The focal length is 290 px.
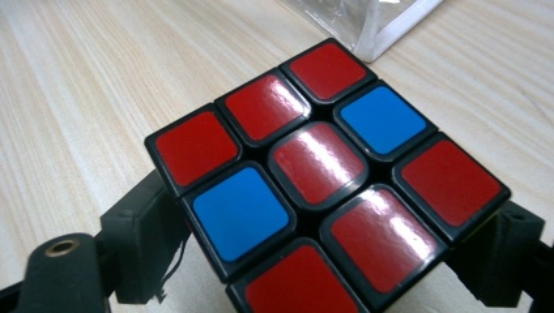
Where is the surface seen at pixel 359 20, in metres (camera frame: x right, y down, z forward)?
(0.048, -0.078, 0.162)

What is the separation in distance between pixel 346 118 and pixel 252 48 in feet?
0.365

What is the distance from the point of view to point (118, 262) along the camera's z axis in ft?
0.209

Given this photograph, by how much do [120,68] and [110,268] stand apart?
0.137 m

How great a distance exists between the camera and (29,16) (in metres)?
0.188

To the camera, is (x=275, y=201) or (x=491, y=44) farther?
(x=491, y=44)

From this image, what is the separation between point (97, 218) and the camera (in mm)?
125

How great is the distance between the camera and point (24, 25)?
0.606ft

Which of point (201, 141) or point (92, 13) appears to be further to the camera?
point (92, 13)

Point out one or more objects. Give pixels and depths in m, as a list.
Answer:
- cube (327, 176): 0.062 m

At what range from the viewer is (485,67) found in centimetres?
14.4

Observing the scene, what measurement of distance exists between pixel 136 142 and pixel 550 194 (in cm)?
18.4

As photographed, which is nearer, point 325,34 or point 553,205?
point 553,205

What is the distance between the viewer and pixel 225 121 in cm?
7.0

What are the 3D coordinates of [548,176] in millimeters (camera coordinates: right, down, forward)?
(114, 9, 118)

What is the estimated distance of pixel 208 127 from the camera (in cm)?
6.9

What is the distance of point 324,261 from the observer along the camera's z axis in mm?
55
